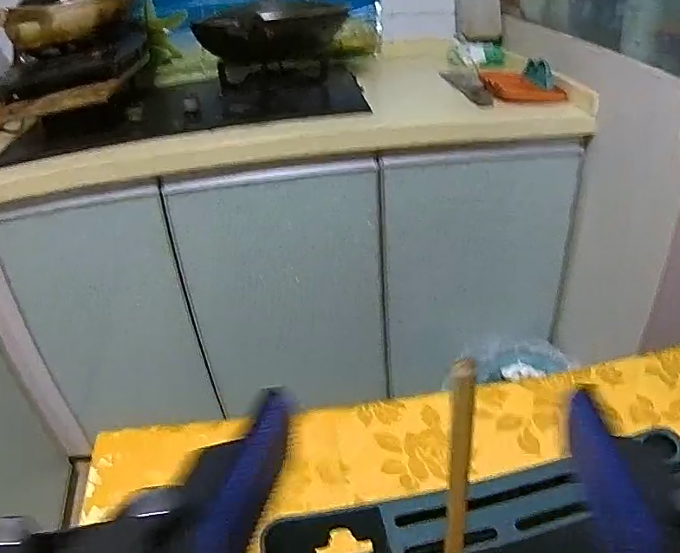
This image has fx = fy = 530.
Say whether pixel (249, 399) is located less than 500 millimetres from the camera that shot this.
no
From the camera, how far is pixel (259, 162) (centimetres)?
84.2 centimetres
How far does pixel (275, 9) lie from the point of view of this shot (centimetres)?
85.2 centimetres
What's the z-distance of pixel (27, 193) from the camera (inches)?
31.4 inches
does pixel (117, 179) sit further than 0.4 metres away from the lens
yes
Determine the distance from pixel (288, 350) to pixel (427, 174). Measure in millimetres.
437 millimetres
